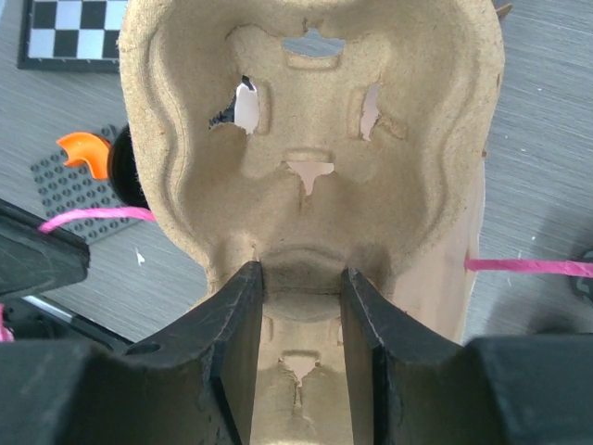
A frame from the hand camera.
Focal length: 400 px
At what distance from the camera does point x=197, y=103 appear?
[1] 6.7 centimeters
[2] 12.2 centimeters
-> [2]
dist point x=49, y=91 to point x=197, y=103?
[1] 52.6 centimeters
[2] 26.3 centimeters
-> [1]
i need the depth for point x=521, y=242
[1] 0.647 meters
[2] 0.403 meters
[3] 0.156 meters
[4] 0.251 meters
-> [2]
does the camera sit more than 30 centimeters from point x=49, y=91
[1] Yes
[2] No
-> [1]
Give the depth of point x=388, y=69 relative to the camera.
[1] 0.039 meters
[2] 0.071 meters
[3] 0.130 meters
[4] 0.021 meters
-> [3]
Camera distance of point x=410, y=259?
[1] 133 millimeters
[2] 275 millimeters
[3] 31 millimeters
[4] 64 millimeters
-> [1]
